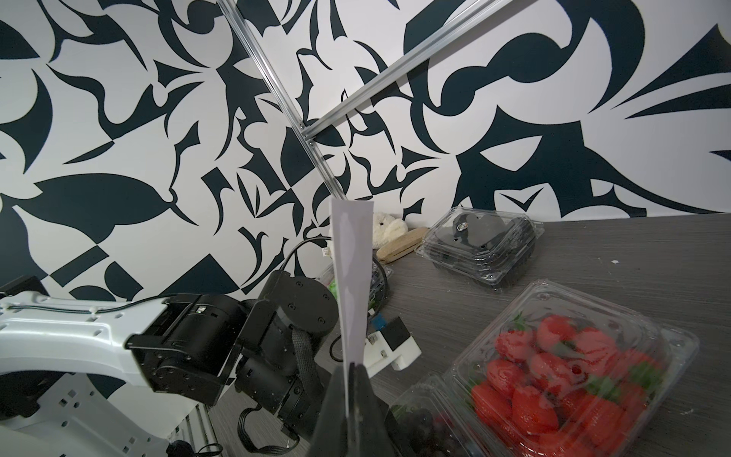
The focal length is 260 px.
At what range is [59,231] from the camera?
1.808 feet

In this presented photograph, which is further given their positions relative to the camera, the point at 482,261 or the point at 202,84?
the point at 202,84

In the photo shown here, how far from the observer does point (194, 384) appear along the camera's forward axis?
0.697ft

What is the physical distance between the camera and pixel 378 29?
0.55 metres

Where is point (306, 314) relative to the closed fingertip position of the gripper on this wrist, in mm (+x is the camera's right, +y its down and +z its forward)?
(-39, 14, 118)

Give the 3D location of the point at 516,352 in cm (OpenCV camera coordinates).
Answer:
(20.6, 14.2, 32.0)

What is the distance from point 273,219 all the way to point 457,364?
0.68 meters

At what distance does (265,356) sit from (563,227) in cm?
58.4

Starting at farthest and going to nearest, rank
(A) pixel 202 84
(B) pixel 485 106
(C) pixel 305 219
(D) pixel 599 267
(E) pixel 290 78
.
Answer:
(C) pixel 305 219 → (E) pixel 290 78 → (A) pixel 202 84 → (B) pixel 485 106 → (D) pixel 599 267

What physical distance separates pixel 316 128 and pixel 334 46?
244 millimetres

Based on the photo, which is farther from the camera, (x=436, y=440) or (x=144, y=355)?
(x=436, y=440)

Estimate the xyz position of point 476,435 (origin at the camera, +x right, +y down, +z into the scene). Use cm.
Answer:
(13.6, 20.7, 27.7)

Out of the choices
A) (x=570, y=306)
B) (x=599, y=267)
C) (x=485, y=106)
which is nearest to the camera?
(x=570, y=306)

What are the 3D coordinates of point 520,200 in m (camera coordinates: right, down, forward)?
(0.385, -0.064, 0.583)

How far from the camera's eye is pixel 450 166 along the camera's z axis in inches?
25.59

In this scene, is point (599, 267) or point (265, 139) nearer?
point (599, 267)

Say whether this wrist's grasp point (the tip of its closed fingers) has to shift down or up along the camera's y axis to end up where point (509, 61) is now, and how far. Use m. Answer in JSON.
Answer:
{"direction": "up", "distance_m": 0.333}

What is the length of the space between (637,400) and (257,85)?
100.3cm

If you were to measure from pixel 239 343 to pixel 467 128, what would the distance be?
0.59m

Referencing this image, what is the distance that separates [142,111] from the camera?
0.64 m

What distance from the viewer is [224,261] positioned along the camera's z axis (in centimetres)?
75.6

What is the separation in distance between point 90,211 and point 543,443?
88.4 cm

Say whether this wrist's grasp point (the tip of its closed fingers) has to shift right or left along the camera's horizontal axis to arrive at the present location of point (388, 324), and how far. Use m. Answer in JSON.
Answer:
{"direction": "right", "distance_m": 0.039}

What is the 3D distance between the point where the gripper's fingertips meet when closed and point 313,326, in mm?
119

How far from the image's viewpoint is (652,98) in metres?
0.38

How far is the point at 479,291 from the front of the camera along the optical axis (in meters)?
0.49

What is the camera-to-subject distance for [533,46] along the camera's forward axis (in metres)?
0.42
